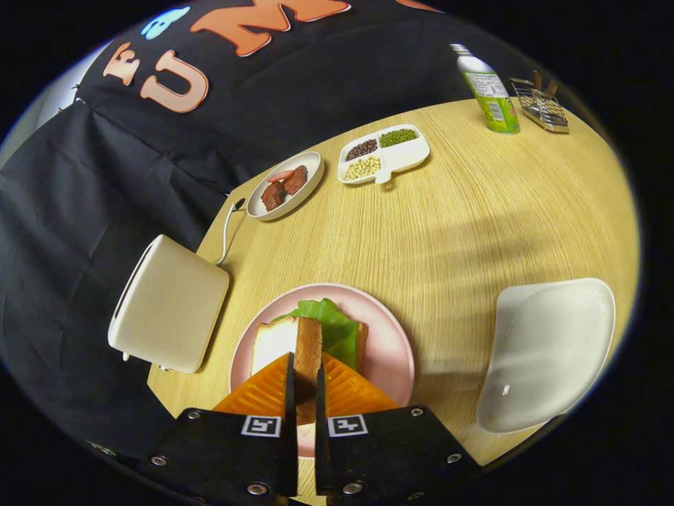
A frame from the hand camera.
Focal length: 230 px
[request] What's the range from the camera to the wooden table at (468, 232) (m)?
[reply] approx. 0.209 m
[request] What distance separates the leafy greens at (335, 327) from the pink plate at (391, 344) (m)?
[reply] approx. 0.052 m
[request] Which is closer to where the photo was taken from, the surface at (217, 272) or the surface at (438, 396)?
[reply] the surface at (438, 396)
[request] Which object lies further away from the lens, the leafy greens at (335, 327) or the surface at (448, 195)?
[reply] the surface at (448, 195)
